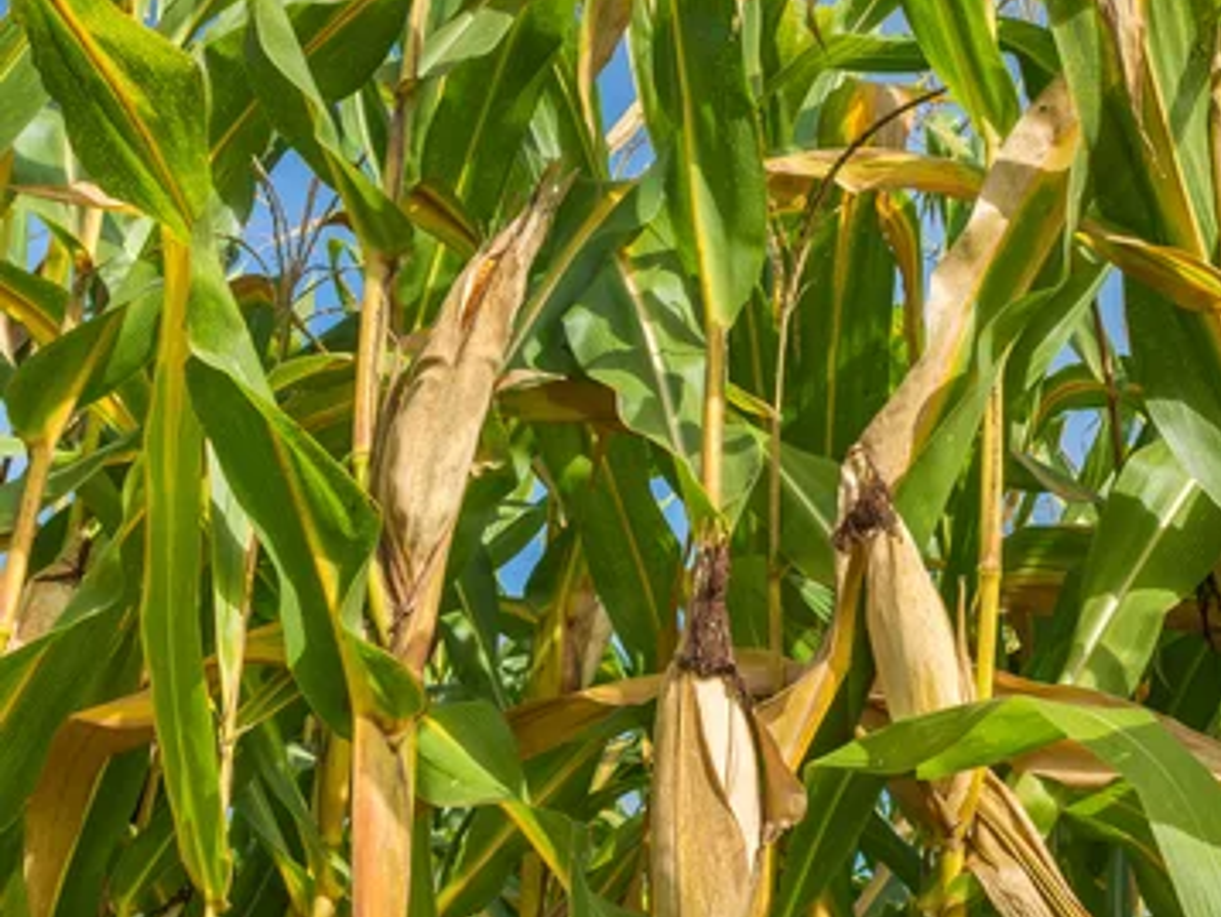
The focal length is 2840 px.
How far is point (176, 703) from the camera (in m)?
1.456
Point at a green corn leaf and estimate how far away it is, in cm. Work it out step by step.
Position in the image: (182, 600)
Edges: (169, 244), (217, 908)
Size in pixels = √((217 - 169)² + (908 - 244)²) = 666 px
Real size ≈ 34.2 cm
Depth = focal length · real size / size in pixels = 2840 · 34.2 / 666 = 145.8 cm
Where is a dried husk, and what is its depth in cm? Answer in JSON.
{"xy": [713, 829], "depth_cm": 130.2}
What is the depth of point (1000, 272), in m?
1.463
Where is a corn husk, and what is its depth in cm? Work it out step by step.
Position in the image: (904, 617)
Edges: (856, 449), (959, 816)
Size in pixels = √((959 - 856)² + (816 - 449)²) = 381 px
Real size ≈ 18.2 cm
Depth = focal length · real size / size in pixels = 2840 · 18.2 / 381 = 135.7 cm
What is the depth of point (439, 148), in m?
1.740
